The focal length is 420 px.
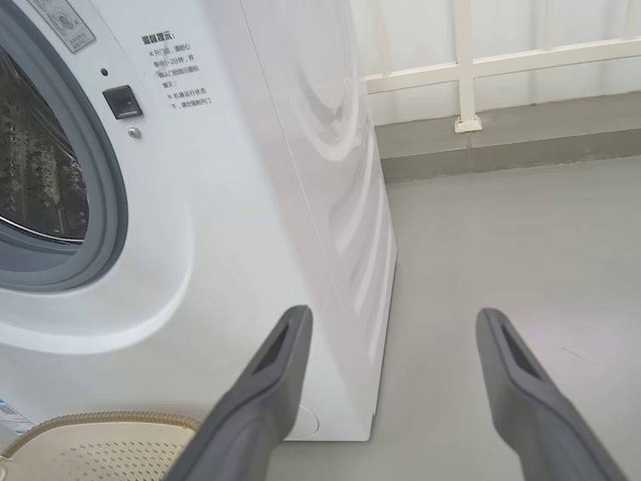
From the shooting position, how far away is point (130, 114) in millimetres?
326

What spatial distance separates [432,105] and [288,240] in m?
0.937

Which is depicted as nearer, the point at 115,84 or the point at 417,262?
the point at 115,84

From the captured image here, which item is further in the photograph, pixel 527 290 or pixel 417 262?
pixel 417 262

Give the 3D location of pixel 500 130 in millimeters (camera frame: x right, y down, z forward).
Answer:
(463, -283, 1027)

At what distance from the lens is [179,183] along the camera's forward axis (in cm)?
34.1

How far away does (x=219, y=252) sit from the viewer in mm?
364

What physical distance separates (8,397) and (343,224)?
52.9 cm

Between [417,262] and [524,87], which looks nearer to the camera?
[417,262]

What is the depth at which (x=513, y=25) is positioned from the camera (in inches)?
37.42

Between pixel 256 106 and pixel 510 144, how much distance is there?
84.2 centimetres

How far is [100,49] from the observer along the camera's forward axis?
302 millimetres

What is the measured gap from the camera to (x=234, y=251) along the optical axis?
0.360 metres

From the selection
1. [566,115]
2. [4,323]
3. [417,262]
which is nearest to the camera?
[4,323]

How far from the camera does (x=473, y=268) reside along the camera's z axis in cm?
74.5

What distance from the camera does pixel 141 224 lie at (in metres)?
0.393

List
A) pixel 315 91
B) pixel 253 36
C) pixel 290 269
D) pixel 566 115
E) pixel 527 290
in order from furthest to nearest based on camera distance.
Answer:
pixel 566 115, pixel 527 290, pixel 315 91, pixel 290 269, pixel 253 36

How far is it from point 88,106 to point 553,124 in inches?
39.89

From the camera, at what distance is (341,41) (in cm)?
49.4

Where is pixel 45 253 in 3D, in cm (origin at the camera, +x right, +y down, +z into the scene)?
(-31.1, 1.5, 51.7)

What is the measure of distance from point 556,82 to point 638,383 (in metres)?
0.861

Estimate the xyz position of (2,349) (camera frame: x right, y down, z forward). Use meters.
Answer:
(-0.373, 0.129, 0.533)

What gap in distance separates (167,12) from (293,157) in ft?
0.427
